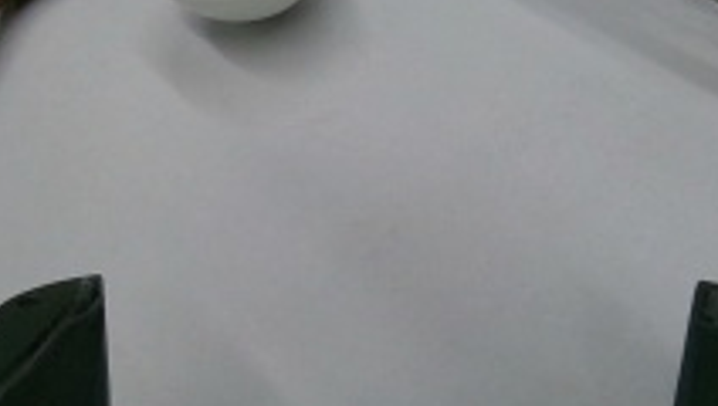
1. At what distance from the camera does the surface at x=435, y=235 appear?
approximately 15.4 centimetres
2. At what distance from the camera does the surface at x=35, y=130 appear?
approximately 18.2 centimetres
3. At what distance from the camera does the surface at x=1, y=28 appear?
approximately 21.1 centimetres
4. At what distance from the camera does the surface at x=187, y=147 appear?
approximately 17.5 centimetres
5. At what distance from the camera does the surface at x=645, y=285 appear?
approximately 14.3 centimetres
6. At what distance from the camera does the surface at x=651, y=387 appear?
approximately 12.9 centimetres
